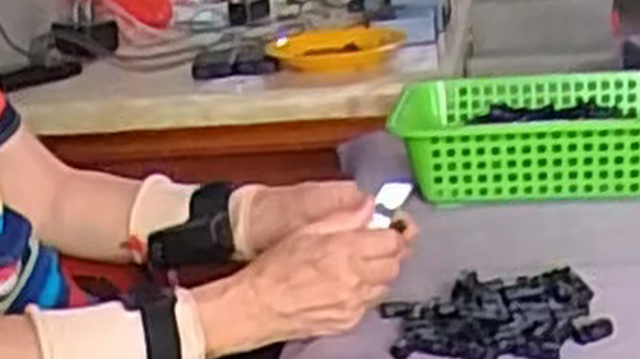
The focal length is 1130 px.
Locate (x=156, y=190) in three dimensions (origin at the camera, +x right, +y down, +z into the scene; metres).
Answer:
(-0.140, 0.009, 0.971)

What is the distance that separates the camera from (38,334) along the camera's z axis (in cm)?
71.1

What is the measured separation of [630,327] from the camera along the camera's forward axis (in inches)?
29.43

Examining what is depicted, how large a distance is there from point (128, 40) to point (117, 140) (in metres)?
0.629

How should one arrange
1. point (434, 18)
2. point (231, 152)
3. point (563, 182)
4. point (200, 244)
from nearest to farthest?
point (200, 244), point (563, 182), point (231, 152), point (434, 18)

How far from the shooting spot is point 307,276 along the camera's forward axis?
76.6 centimetres

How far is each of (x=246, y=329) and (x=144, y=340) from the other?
0.073 m

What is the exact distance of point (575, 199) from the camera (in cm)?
100.2

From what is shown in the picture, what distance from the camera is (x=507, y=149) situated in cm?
98.5

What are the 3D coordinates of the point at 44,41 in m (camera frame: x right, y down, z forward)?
(-0.567, -0.284, 2.337)

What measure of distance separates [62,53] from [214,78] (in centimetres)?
48.9

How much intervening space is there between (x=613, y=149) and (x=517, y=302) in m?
0.259

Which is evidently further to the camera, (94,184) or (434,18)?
(434,18)

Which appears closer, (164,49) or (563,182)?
(563,182)

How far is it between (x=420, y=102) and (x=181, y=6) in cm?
166.2

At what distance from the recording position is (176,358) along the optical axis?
2.470 ft

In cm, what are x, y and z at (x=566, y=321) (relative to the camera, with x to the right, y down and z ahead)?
(16.4, 9.5, 74.8)

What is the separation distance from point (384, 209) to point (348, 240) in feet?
0.145

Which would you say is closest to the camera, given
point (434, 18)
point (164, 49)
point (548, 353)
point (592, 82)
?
point (548, 353)

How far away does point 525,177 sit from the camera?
1002 mm

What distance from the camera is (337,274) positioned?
2.514 ft

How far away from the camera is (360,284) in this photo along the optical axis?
30.60 inches

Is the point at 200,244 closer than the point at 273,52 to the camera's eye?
Yes
